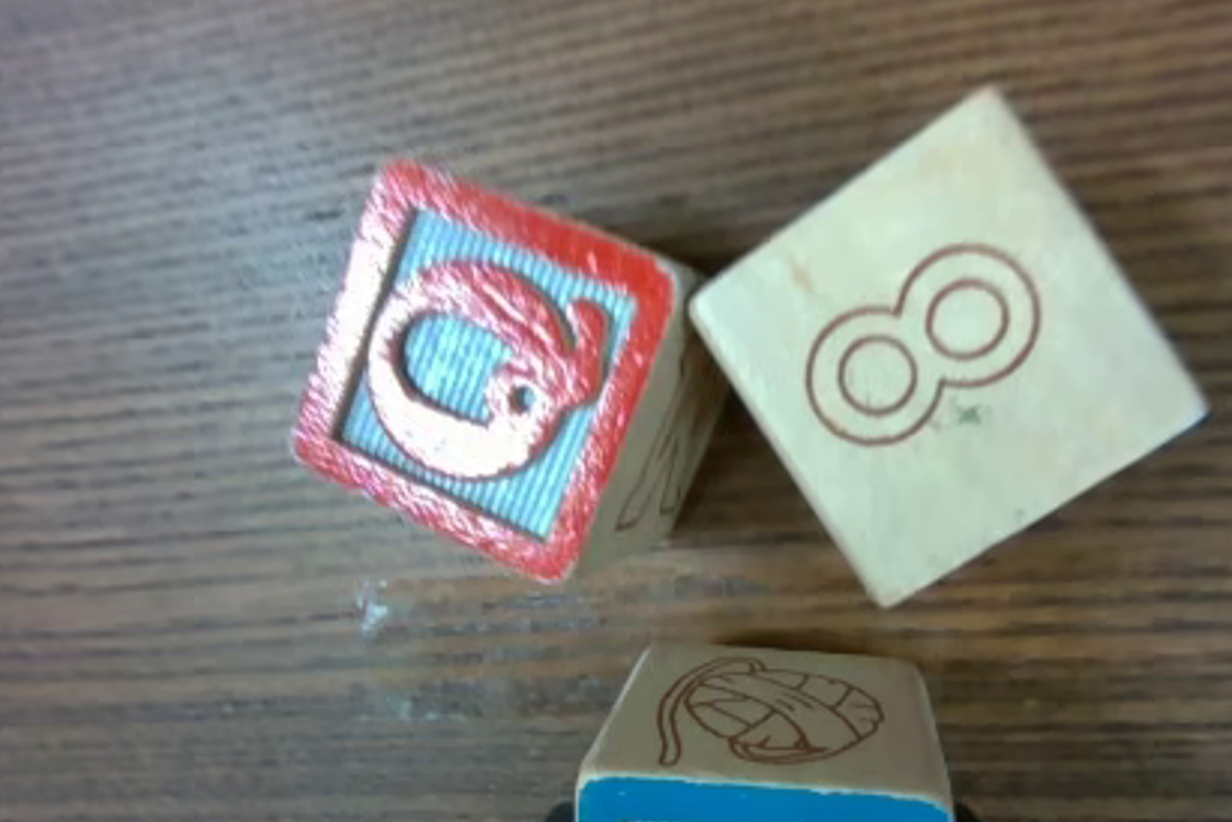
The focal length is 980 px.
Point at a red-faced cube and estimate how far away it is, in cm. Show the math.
Pixel: (514, 394)
Endpoints: (452, 535), (577, 223)
Apparent span = sqrt((577 - 452)**2 + (535 - 223)**2) = 336 px
Physical span ~ 2.9 cm
Depth = focal length * physical span / apparent span = 980 * 2.9 / 336 = 8.5 cm
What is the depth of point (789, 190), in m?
0.106
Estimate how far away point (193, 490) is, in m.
0.126
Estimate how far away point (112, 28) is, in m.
0.122
